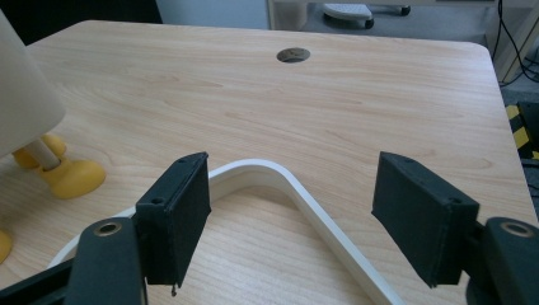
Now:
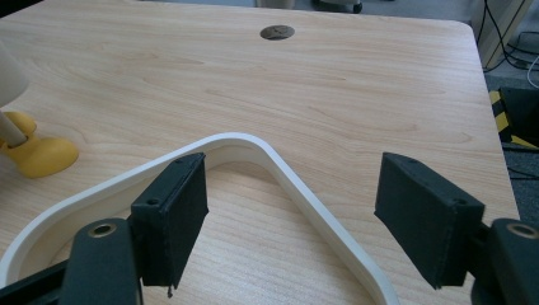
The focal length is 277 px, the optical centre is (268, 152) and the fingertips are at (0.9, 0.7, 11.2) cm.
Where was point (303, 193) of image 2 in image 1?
[319, 216]
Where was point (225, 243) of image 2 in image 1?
[247, 268]
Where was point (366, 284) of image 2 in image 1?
out of view
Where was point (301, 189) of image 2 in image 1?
[318, 213]
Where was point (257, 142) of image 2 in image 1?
[275, 166]
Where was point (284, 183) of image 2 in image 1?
[302, 207]
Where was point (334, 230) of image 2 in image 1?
[353, 256]
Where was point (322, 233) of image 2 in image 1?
[341, 259]
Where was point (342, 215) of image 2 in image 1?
[362, 242]
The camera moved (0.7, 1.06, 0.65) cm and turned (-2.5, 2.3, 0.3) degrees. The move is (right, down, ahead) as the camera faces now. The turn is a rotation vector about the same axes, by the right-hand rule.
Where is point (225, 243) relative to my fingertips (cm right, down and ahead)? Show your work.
In image 1: (247, 268)
Lens distortion: small
Corrected for the turn = (247, 268) rotated by (2.5, -2.3, -0.3) degrees = (237, 255)
Shift in x = 237 − 225 = 12 px
Pixels from centre = 237 − 268 = -31 px
Depth = (focal length × move right − pixels from centre × move ahead) / shift = (277 × 0.7 − (-31) × 0.65) / 12 = (193.9 − (-20.15)) / 12 = 214.05 / 12 = 17.8 cm
Right of the camera = (x − centre x) × depth / focal length = (225 − 268) × 17.8 / 277 = -2.8 cm
Down from the camera = (y − centre y) × depth / focal length = (243 − 152) × 17.8 / 277 = 5.8 cm
Offset = (right, down, depth) − fingertips = (-2.8, 5.8, 17.8) − (0.9, 0.7, 11.2) = (-3.7, 5.1, 6.6) cm
Between the fingers? no
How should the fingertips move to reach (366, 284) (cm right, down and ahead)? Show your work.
In image 1: out of view, so can't triangulate
Depth ≈ 15.1 cm
Right of the camera = (x − centre x) × depth / focal length = (366 − 268) × 15.1 / 277 = 5.3 cm
Down from the camera = (y − centre y) × depth / focal length = (284 − 152) × 15.1 / 277 = 7.2 cm
Offset = (right, down, depth) − fingertips = (5.3, 7.2, 15.1) − (0.9, 0.7, 11.2) = (4.4, 6.5, 3.9) cm
Between the fingers? no
